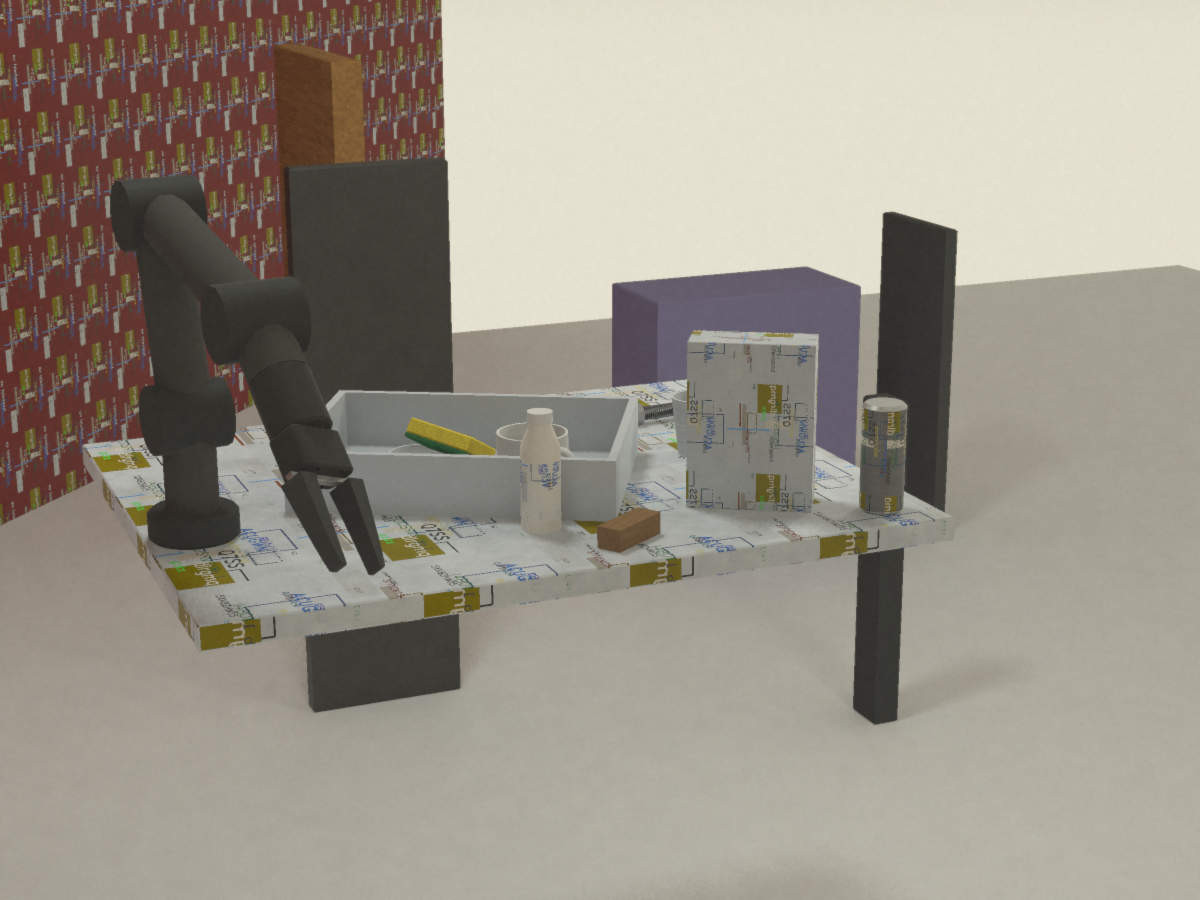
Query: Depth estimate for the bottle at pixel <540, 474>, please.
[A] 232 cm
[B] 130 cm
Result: A
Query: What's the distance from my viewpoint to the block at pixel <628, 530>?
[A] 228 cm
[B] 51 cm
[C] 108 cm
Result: A
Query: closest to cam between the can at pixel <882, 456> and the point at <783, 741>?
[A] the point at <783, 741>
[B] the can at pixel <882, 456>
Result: B
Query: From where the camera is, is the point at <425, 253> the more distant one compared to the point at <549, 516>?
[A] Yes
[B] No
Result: A
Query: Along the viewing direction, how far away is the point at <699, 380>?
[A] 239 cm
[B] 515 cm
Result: A
